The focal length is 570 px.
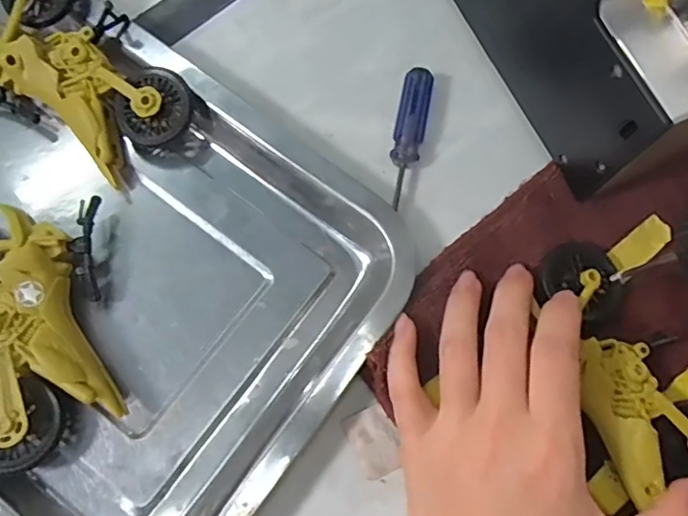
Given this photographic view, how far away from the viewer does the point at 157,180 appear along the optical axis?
28.2 cm

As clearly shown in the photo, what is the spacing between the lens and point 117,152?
27.4 centimetres

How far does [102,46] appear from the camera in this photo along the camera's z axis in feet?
0.935

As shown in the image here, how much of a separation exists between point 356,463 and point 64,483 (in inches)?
4.89

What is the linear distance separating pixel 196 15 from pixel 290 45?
0.055 m

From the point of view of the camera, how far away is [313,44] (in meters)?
0.310

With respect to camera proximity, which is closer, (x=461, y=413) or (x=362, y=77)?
(x=461, y=413)

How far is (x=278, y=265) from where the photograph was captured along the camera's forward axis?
0.904ft

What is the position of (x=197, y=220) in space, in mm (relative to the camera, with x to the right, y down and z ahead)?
(-72, -19, 279)

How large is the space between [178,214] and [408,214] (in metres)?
0.114

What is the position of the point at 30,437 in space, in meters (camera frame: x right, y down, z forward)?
(-0.129, 0.074, 0.235)

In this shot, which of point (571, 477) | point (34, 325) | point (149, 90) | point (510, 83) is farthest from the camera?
point (510, 83)

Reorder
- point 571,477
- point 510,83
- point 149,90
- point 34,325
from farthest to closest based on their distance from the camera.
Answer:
point 510,83 > point 149,90 > point 34,325 > point 571,477

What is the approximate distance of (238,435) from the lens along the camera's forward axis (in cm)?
25.2

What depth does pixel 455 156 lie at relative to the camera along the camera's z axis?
0.977 feet

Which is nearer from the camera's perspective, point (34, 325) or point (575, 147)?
point (34, 325)

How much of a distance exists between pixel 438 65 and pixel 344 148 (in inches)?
2.76

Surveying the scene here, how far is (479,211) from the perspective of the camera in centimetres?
28.9

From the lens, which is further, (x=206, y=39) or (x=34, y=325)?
(x=206, y=39)

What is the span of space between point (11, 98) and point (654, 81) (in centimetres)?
29.1

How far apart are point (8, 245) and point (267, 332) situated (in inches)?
4.77

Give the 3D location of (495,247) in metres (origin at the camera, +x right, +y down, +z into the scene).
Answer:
(0.073, -0.005, 0.274)

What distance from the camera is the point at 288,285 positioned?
27.3 centimetres
